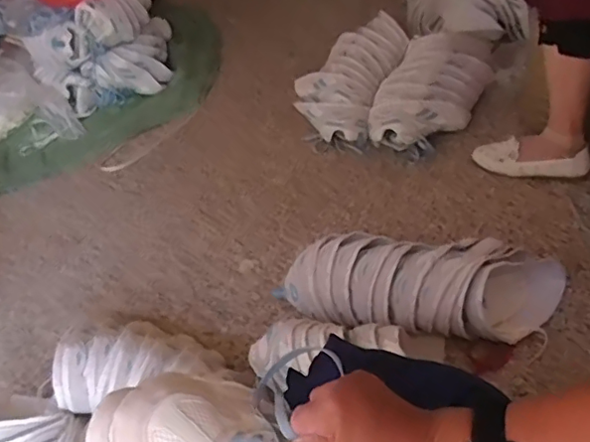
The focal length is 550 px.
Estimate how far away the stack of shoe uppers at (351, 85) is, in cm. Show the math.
Opposite edges: (405, 33), (313, 127)
Actual span ≈ 34.4 cm
Apparent span = √((405 - 313)² + (127 - 33)²) = 132 px
Depth = focal length · actual span / apparent span = 550 · 34.4 / 132 = 143.3 cm
